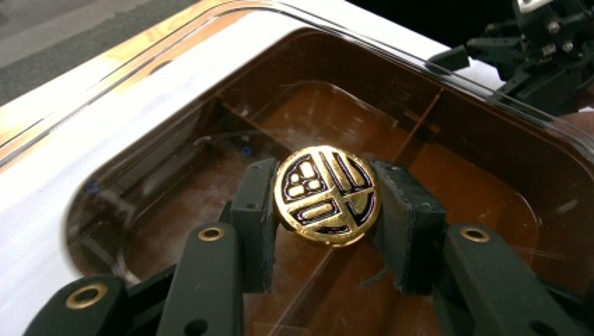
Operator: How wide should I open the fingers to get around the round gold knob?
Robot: 1.3 inches.
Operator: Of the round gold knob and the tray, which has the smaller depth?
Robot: The round gold knob.
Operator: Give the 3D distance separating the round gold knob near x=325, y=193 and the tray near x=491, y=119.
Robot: 8.2 inches.
